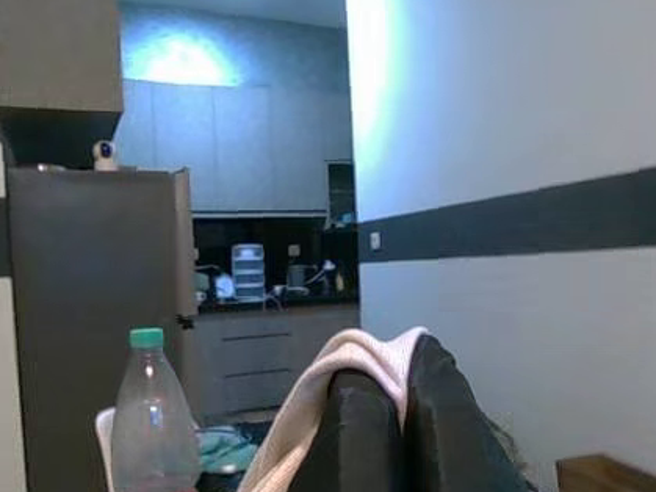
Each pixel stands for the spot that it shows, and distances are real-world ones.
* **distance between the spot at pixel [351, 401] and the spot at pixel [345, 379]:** 0.3in
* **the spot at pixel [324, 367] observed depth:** 4.1in
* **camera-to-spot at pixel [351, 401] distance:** 3.3in
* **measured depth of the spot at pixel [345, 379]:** 3.6in
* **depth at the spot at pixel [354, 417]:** 3.1in
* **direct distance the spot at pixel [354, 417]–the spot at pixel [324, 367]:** 1.0in
